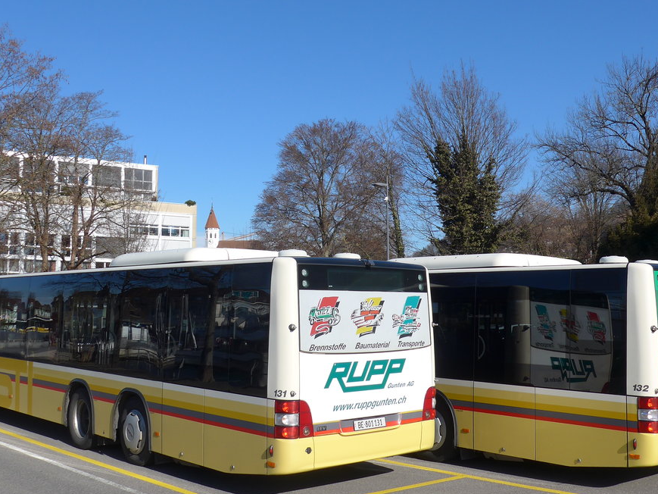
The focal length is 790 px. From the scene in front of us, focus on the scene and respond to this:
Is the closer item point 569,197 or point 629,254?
point 629,254

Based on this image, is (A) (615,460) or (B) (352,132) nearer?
(A) (615,460)

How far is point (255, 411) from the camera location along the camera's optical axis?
26.4 feet

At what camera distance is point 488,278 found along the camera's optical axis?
10.1m

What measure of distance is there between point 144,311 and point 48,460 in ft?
8.02

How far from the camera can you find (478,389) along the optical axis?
9.92 meters

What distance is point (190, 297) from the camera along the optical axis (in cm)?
921

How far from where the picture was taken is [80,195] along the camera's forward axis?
37333mm

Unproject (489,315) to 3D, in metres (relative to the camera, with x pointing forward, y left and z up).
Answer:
(9.96, -2.04, -0.87)

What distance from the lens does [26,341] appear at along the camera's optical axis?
43.0 feet

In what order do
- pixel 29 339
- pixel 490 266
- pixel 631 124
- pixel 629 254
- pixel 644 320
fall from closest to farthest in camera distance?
1. pixel 644 320
2. pixel 490 266
3. pixel 29 339
4. pixel 629 254
5. pixel 631 124

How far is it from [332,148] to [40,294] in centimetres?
3798

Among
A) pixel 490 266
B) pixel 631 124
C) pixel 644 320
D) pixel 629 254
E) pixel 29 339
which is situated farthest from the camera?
pixel 631 124

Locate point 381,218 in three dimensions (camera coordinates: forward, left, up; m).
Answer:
(47.12, -3.14, 1.70)

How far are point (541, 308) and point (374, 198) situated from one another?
38727 millimetres

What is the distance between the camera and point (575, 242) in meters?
51.0

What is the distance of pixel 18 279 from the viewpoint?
13.9m

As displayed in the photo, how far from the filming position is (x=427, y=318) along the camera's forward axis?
941 centimetres

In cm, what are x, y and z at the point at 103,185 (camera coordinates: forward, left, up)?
(3907, 1113, 305)

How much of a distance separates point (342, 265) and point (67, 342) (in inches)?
212

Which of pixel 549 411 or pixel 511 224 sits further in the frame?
pixel 511 224

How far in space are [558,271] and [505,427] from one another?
2004 mm

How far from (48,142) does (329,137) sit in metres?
19.2
